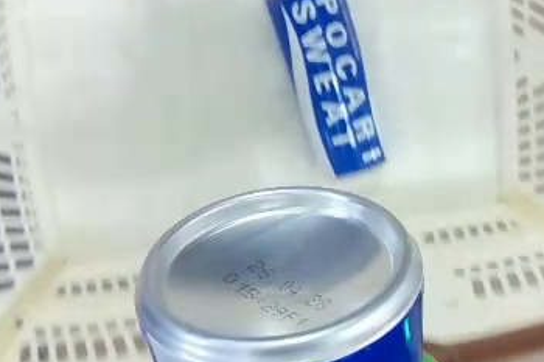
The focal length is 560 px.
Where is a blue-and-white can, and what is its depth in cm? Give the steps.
Pixel: (310, 14)
Edges: (295, 89), (364, 67)
Span in the image = √((364 − 295)² + (89 − 67)²) = 72 px
Real span ≈ 5.3 cm
Depth = focal length × real span ÷ span in the image = 560 × 5.3 ÷ 72 = 41.2 cm
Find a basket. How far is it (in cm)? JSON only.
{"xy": [64, 75], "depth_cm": 38.7}
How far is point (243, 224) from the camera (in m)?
0.114
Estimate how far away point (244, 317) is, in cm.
9.4
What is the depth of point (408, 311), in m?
0.097
